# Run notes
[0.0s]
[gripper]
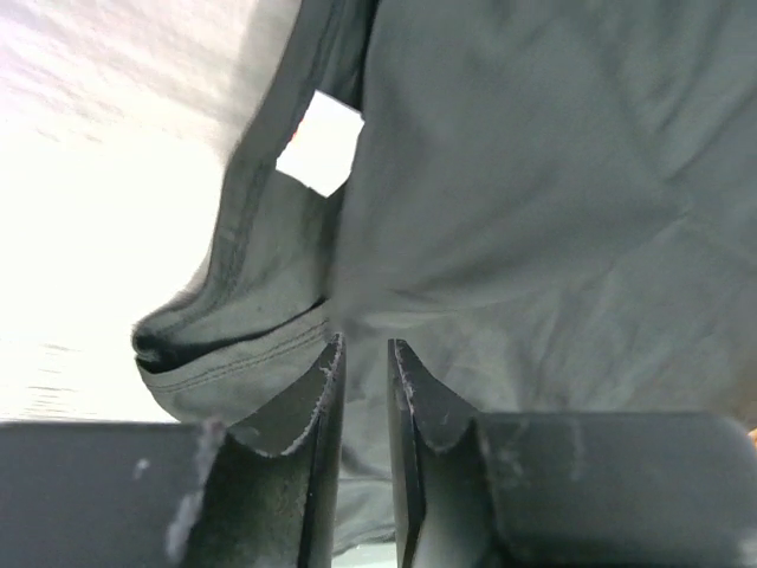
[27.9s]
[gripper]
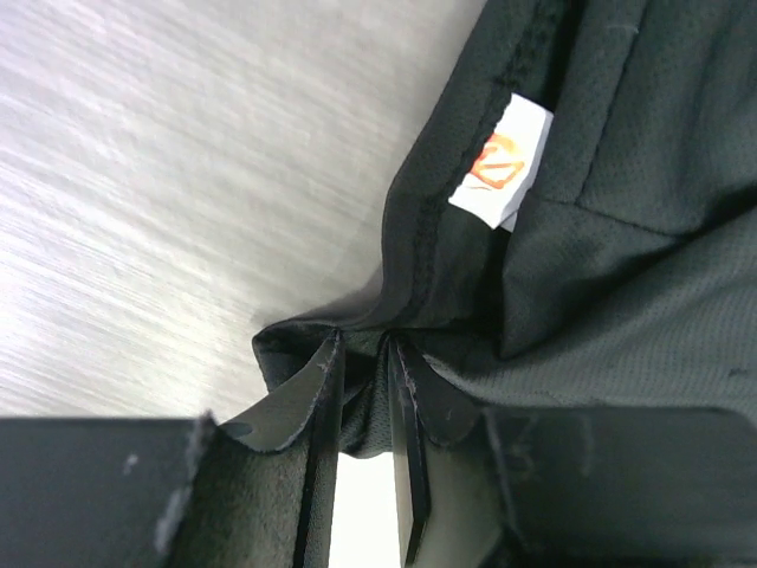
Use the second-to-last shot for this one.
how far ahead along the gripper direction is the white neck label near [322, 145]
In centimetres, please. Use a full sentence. The along-axis distance from the fingertips to the white neck label near [322, 145] works out to 5.5 centimetres.
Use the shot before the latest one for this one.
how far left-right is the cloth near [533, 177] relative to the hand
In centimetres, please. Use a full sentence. For the fingers to line up with the cloth near [533, 177], the hand should shift 6.8 centimetres right.
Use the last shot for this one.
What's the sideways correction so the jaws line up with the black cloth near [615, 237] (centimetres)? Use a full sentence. Measured sideways from the fingers, the position of the black cloth near [615, 237] is 6.2 centimetres right.
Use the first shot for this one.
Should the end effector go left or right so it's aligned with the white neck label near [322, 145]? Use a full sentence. Relative to the end effector, the white neck label near [322, 145] falls on the left.
